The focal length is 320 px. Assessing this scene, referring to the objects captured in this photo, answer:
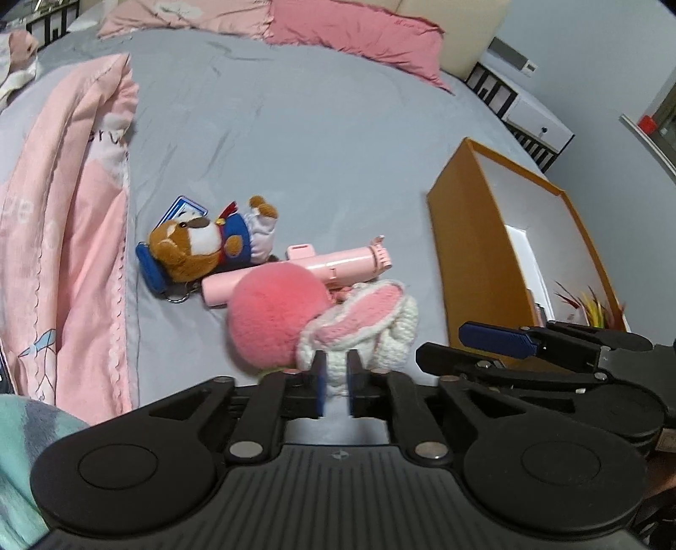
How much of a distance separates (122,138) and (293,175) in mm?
237

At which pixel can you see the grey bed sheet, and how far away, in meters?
[317,139], 0.459 meters

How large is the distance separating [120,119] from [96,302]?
242mm

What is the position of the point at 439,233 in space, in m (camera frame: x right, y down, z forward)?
(0.131, -0.064, 0.395)

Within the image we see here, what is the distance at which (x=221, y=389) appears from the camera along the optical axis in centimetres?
8.6

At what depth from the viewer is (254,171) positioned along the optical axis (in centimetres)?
37.5

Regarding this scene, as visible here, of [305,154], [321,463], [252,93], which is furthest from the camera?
[252,93]

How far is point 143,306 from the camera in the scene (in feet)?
0.778

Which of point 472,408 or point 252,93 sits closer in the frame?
point 472,408

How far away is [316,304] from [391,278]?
0.153 meters

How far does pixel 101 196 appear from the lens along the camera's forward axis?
0.234 m

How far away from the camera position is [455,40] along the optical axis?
1028mm

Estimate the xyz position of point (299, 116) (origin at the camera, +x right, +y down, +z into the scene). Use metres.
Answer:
(-0.069, -0.285, 0.488)

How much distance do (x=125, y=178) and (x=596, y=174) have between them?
178.5 centimetres

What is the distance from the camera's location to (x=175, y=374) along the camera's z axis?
0.221m

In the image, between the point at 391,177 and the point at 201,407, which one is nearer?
the point at 201,407

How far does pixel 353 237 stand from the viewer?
36.4cm

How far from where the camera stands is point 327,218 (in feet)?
1.205
